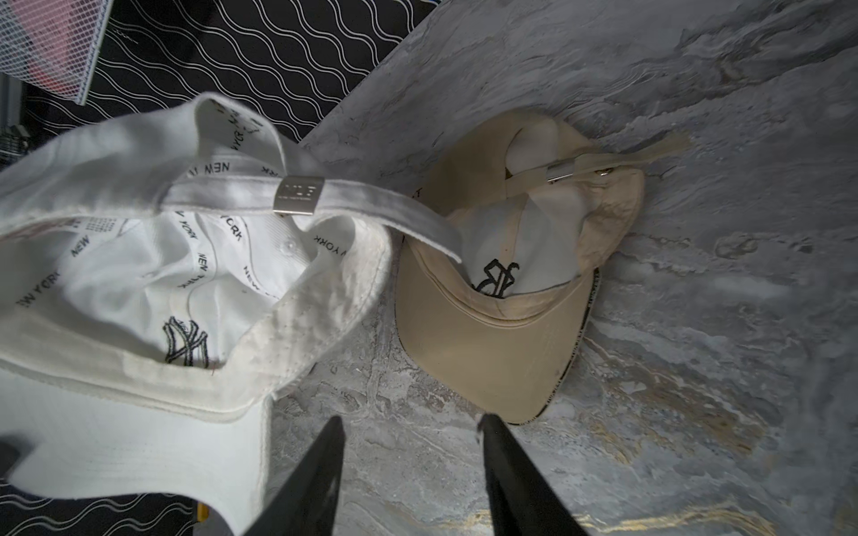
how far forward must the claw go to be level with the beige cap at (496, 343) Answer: The beige cap is 159 millimeters ahead.
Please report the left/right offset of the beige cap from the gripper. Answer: 74 millimeters right, approximately.
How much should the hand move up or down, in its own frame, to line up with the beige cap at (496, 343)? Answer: Move the gripper 102 millimeters down.
